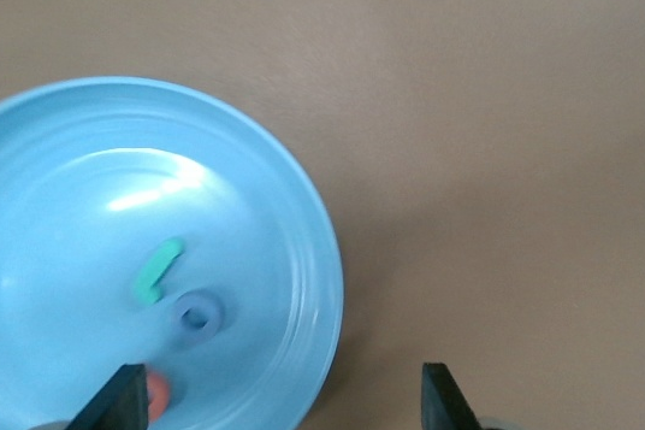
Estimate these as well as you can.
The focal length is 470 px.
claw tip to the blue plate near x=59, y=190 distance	13.9 cm
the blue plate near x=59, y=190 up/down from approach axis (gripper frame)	up 6.0 cm
